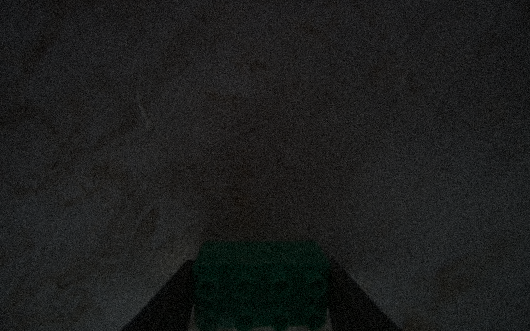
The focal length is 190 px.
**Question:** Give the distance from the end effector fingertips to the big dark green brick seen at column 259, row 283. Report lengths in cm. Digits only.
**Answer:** 1.1

